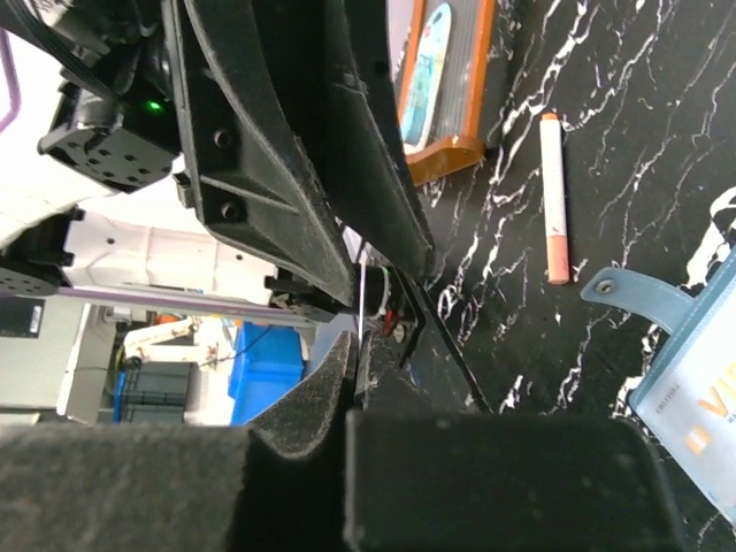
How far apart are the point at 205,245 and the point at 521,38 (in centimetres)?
35.1

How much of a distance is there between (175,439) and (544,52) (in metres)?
0.418

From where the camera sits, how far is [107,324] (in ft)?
3.484

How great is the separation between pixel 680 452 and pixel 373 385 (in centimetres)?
19.2

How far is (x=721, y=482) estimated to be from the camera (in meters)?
0.197

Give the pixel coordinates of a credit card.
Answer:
(359, 301)

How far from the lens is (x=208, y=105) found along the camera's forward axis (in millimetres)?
182

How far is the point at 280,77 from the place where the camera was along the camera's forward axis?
0.572ft

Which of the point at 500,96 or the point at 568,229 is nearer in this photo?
the point at 568,229

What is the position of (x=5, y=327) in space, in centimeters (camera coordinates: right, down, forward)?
(-69.6, 9.8, 97.5)

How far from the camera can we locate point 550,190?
0.331 metres

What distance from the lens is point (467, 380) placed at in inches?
16.25

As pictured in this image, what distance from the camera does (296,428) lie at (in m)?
0.075

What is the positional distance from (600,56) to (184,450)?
363 mm

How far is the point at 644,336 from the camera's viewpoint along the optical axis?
256 millimetres

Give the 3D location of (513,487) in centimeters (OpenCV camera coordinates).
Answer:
(0.9, 1.3, 3.0)

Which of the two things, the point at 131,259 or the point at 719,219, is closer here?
the point at 719,219

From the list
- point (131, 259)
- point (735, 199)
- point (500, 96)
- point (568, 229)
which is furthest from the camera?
point (131, 259)
